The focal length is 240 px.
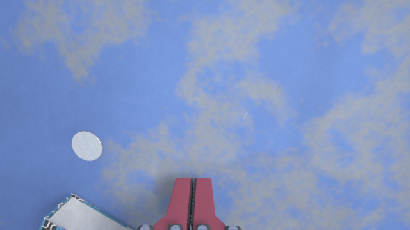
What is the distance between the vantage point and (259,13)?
0.136 meters

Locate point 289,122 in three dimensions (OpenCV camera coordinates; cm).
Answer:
(5.2, 0.5, 15.2)

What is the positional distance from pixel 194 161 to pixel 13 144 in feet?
0.456

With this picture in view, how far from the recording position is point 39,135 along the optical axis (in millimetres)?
180

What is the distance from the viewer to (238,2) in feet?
0.448

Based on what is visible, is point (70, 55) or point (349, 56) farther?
point (70, 55)

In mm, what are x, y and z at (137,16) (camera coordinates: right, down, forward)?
(-40, -59, 146)

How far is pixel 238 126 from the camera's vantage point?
0.157 meters

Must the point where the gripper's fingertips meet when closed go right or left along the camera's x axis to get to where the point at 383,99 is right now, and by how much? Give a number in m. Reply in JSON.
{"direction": "right", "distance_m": 0.110}

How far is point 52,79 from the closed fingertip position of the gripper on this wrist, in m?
0.118

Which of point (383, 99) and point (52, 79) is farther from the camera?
point (52, 79)

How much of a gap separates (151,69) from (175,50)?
0.020 metres

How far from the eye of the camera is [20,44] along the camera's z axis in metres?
0.161

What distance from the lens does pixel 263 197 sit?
170 millimetres

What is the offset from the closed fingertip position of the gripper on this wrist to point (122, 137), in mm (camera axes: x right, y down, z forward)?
(-50, -28, 14)

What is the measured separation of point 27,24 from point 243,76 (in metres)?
0.142

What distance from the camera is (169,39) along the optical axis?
14.7cm

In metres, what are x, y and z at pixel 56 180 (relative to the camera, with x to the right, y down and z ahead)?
(-0.115, 0.051, 0.190)

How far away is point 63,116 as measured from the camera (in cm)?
17.2

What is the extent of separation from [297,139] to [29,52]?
0.184 meters

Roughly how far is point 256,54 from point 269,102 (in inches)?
1.18

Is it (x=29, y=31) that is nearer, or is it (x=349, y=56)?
(x=349, y=56)

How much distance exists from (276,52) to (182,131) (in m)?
0.077

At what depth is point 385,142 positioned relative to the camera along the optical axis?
0.485 ft
